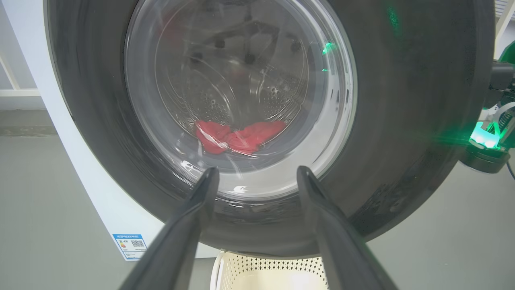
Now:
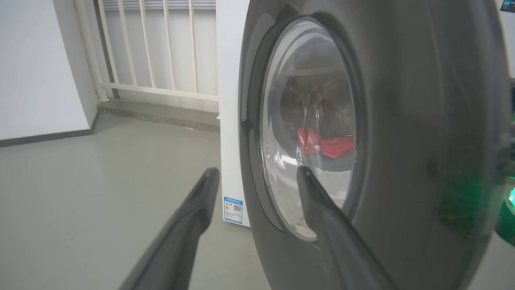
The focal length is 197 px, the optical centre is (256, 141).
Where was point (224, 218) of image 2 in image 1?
[126, 258]
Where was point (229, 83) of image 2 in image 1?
[39, 78]
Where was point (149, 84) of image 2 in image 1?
[6, 89]
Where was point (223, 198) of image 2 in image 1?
[113, 236]
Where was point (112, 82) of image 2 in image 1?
out of view
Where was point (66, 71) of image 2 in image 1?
out of view
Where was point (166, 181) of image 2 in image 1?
[44, 222]
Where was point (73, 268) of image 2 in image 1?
out of view
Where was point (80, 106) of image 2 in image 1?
out of view
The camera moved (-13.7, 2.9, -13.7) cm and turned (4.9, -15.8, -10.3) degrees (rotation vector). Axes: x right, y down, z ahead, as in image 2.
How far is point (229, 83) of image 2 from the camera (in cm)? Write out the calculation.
Match in image 1: (39, 78)
Lens distortion: too large to triangulate
Depth ≈ 47.0 cm
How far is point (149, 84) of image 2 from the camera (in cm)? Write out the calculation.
Match in image 1: (6, 89)
Lens distortion: too large to triangulate
Depth ≈ 123.3 cm
